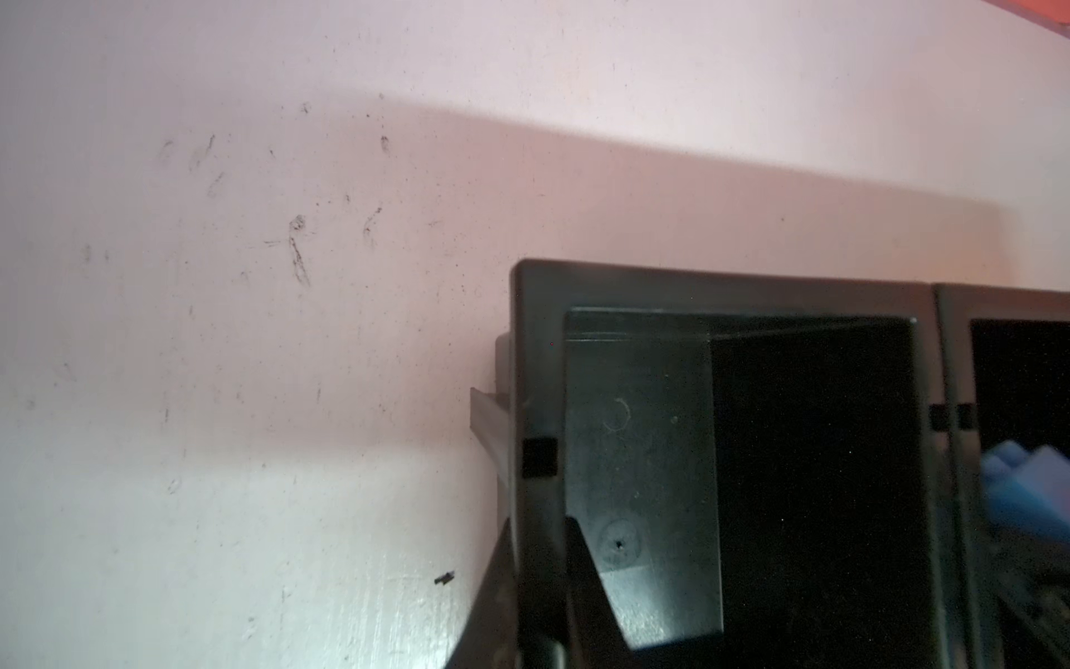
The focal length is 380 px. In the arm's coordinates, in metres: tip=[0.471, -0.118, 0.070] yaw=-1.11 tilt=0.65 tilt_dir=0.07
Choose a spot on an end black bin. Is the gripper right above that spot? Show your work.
End black bin: at (723, 290)
Where the gripper would land: (532, 546)
Gap right in the picture ≈ 0.038 m
Gap up in the picture ≈ 0.057 m
Picture right, in the arm's axes = (cos(yaw), sin(yaw)) = (cos(-1.11), sin(-1.11)) = (0.445, -0.896)
Picture up, in the arm's axes = (-sin(yaw), cos(yaw)) = (0.896, 0.445)
Move = gap right × picture right + gap up × picture up = 0.038 × (0.445, -0.896) + 0.057 × (0.896, 0.445) = (0.068, -0.009) m
New position = tip + move = (0.471, -0.118) + (0.068, -0.009) = (0.539, -0.127) m
Length of the move = √(0.068² + (-0.009)²) = 0.069 m
Lined up (within 0.02 m)? 0.069 ≥ 0.02, so no
